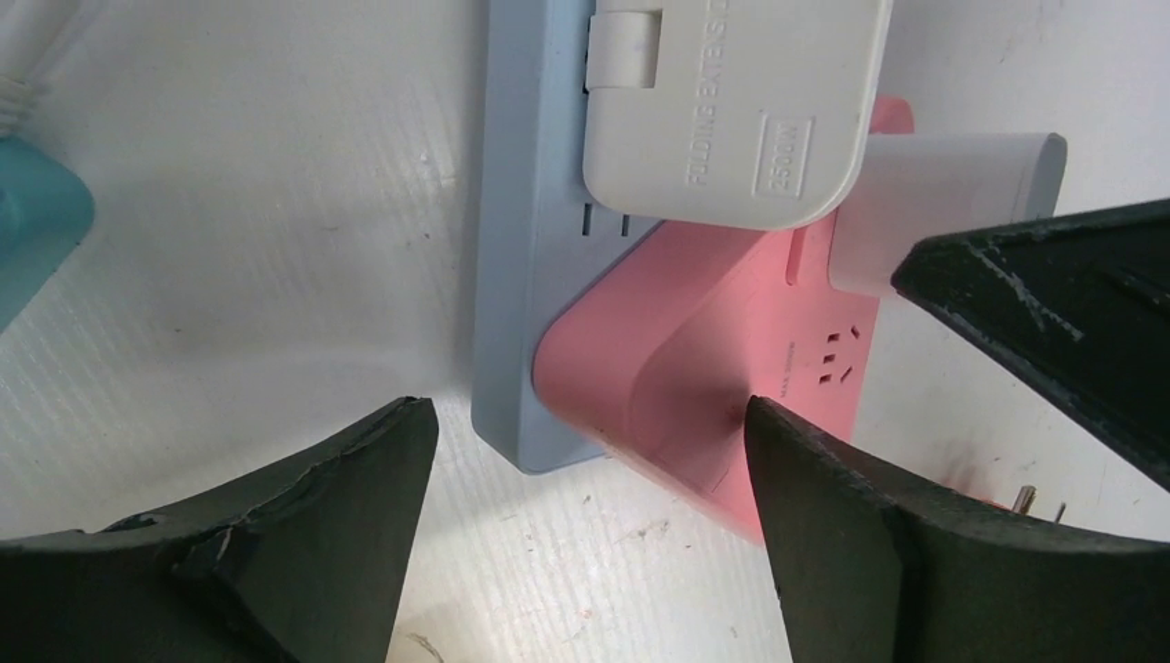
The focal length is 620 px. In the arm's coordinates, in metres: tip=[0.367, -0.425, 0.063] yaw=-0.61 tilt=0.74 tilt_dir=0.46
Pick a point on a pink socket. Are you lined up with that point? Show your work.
Pink socket: pixel (676, 373)
Going straight down, the gripper lands at: (584, 415)
Offset right in the picture ≈ 0.015 m
Offset up in the picture ≈ 0.013 m
Picture right, in the arm's axes = (cos(yaw), sin(yaw)) = (cos(-0.61), sin(-0.61)) = (0.820, -0.573)
Picture up, in the arm's axes = (-sin(yaw), cos(yaw)) = (0.573, 0.820)
Move = offset right · picture right + offset up · picture up = 0.015 · (0.820, -0.573) + 0.013 · (0.573, 0.820) = (0.020, 0.002) m
Goal = tip + move = (0.367, -0.425) + (0.020, 0.002) = (0.387, -0.423) m
Length of the move = √(0.020² + 0.002²) = 0.02010 m
Lined up (within 0.02 m)? 0.02010 ≥ 0.02, so no
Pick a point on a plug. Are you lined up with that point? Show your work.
Plug: pixel (952, 194)
Going straight down, the gripper lands at: (584, 415)
Offset right in the picture ≈ 0.083 m
Offset up in the picture ≈ 0.052 m
Picture right, in the arm's axes = (cos(yaw), sin(yaw)) = (cos(-0.61), sin(-0.61)) = (0.820, -0.573)
Picture up, in the arm's axes = (-sin(yaw), cos(yaw)) = (0.573, 0.820)
Move = offset right · picture right + offset up · picture up = 0.083 · (0.820, -0.573) + 0.052 · (0.573, 0.820) = (0.098, -0.005) m
Goal = tip + move = (0.367, -0.425) + (0.098, -0.005) = (0.465, -0.430) m
Length of the move = √(0.098² + (-0.005)²) = 0.098 m
Lined up (within 0.02 m)? 0.098 ≥ 0.02, so no
